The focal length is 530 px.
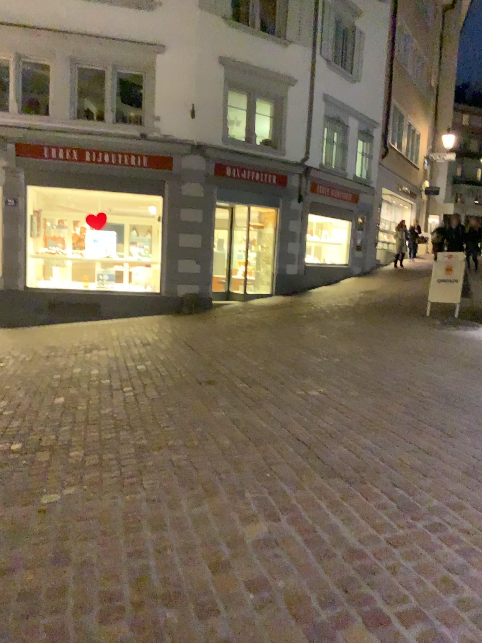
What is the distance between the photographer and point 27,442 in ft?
12.7

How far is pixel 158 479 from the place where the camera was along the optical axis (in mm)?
3031

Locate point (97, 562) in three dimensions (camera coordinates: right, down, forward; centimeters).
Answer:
(-60, 104, 223)

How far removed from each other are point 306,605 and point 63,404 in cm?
350

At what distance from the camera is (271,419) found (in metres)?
4.03

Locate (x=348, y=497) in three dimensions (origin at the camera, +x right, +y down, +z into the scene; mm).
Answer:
(547, 919, 2674)

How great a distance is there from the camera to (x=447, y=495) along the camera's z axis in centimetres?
264

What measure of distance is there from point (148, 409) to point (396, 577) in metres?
2.88

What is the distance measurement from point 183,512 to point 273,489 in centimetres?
50

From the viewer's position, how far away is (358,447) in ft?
11.0

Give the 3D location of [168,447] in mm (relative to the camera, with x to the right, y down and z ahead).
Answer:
(-481, 888, 3566)

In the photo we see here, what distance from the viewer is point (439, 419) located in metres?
3.81

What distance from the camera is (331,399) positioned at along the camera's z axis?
4477 mm

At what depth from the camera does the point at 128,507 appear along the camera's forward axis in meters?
2.71

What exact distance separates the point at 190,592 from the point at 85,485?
4.08 ft

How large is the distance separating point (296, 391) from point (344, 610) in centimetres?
295

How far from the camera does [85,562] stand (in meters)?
2.24
